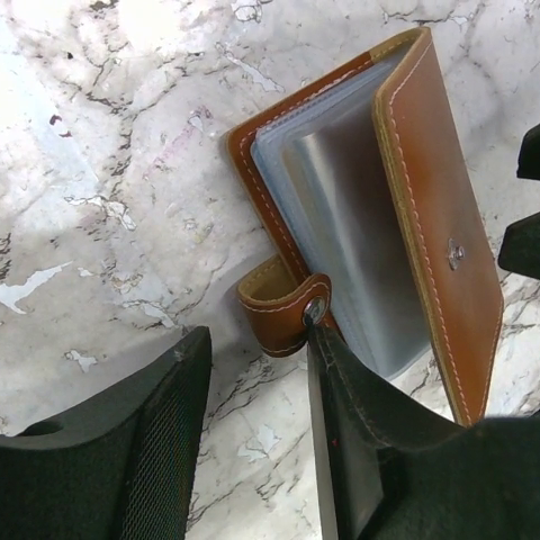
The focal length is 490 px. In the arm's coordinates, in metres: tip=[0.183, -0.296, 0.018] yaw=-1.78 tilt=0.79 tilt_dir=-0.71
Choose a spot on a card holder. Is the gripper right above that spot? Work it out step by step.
Card holder: pixel (349, 156)
Where the gripper would land: (258, 337)
Gap right in the image ≈ 0.023 m
Gap up in the image ≈ 0.053 m
Image right, in the arm's axes = (cos(yaw), sin(yaw)) = (cos(-1.78), sin(-1.78)) = (-0.208, -0.978)
Image up, in the arm's axes = (-sin(yaw), cos(yaw)) = (0.978, -0.208)
Move = gap right × image right + gap up × image up = 0.023 × (-0.208, -0.978) + 0.053 × (0.978, -0.208) = (0.047, -0.034) m
Goal = tip + move = (0.183, -0.296) + (0.047, -0.034) = (0.230, -0.330) m
Distance to move = √(0.047² + (-0.034)²) = 0.058 m
Lined up (within 0.02 m)? 0.058 ≥ 0.02, so no
